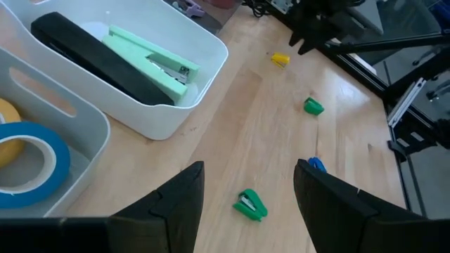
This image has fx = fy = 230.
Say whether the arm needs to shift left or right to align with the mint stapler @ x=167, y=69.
Going by the photo, left.
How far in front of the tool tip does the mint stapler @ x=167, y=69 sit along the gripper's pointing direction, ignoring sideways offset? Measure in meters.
Still 0.218 m.
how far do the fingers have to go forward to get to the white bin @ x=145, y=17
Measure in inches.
About 9.2 in, forward only.
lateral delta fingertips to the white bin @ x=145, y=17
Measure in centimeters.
Close to 11.7 cm to the left.
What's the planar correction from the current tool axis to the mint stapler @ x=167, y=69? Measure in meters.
Shift 0.090 m to the left and 0.026 m up.
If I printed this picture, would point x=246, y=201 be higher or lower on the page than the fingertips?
Point x=246, y=201 is lower in the picture.
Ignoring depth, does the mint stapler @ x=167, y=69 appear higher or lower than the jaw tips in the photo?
The mint stapler @ x=167, y=69 is higher in the photo.
